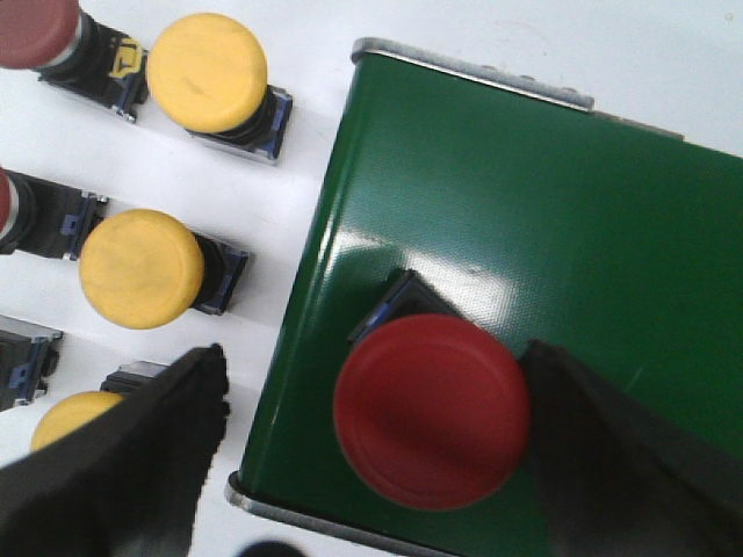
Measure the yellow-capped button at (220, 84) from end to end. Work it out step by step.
Actual size ≈ 3.8 cm
Endpoints: (166, 30), (251, 115)
Size in the image = √((251 − 166)² + (115 − 30)²) = 120 px
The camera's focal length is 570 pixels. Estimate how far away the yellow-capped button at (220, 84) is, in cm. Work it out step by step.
Depth = focal length × actual size / size in the image = 570 × 3.8 / 120 = 18.1 cm
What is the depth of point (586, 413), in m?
0.093
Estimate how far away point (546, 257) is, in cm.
18.8
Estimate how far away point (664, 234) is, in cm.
18.9
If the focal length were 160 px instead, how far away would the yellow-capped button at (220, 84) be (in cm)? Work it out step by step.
Depth = focal length × actual size / size in the image = 160 × 3.8 / 120 = 5.1 cm
